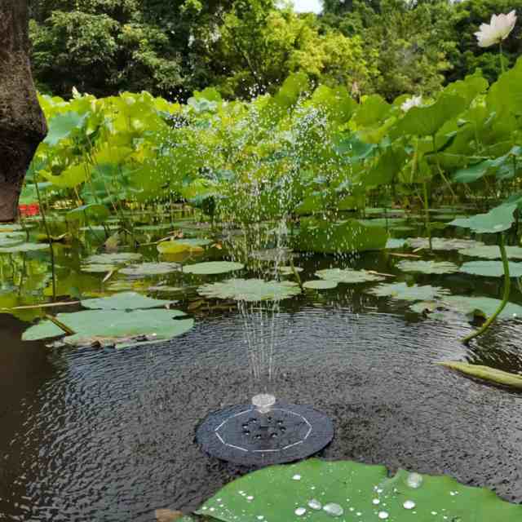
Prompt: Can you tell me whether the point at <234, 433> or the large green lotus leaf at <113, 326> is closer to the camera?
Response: point at <234, 433>

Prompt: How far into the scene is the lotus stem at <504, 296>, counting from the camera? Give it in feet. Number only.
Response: 5.1

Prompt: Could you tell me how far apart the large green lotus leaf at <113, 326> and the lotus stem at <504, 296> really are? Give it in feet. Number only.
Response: 2.4

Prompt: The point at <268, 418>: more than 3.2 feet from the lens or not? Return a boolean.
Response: True

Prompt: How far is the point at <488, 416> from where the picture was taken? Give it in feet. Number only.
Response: 4.3

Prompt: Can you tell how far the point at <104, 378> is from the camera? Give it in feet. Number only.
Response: 4.8

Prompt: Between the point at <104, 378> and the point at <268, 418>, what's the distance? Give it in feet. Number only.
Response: 1.1

